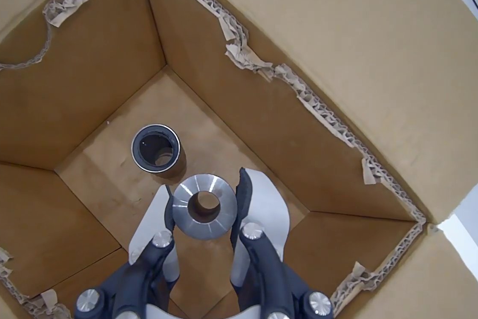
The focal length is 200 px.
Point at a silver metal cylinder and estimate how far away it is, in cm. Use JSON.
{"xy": [210, 191], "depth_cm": 11.2}
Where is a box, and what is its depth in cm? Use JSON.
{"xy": [346, 86], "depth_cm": 12.1}
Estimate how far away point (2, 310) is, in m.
0.112
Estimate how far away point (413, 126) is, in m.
0.119
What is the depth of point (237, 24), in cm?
13.2
